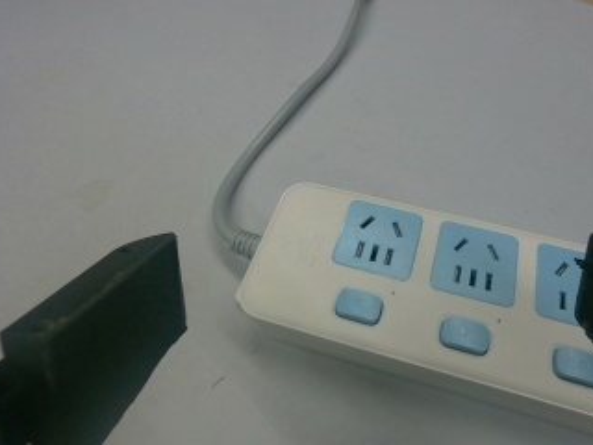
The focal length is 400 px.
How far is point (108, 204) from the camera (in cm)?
22.8
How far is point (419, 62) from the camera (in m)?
0.290
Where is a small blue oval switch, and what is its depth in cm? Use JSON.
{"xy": [579, 366], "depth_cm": 14.5}
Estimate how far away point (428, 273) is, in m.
0.168
